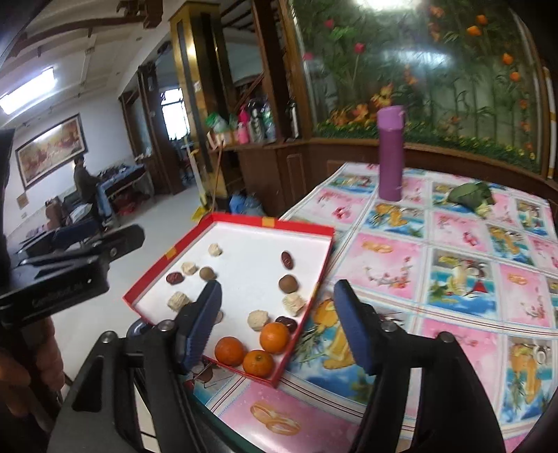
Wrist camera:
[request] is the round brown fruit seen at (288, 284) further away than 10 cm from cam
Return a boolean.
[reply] True
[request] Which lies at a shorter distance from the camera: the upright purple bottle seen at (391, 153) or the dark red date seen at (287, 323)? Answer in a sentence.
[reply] Checking the upright purple bottle seen at (391, 153) against the dark red date seen at (287, 323), the one with less depth is the dark red date.
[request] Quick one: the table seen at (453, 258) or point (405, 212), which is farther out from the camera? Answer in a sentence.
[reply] When point (405, 212) and the table seen at (453, 258) are compared by camera distance, the farther is point (405, 212).
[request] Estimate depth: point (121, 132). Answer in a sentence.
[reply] The scene depth at point (121, 132) is 358.0 cm.
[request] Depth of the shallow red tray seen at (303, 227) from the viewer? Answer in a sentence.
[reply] Relative to the camera, the shallow red tray seen at (303, 227) sits at a depth of 37.3 cm.
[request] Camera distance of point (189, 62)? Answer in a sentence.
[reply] Point (189, 62) has a depth from the camera of 156.7 cm.
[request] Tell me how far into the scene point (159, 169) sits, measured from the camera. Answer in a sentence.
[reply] The camera sees point (159, 169) at a depth of 338.1 cm.
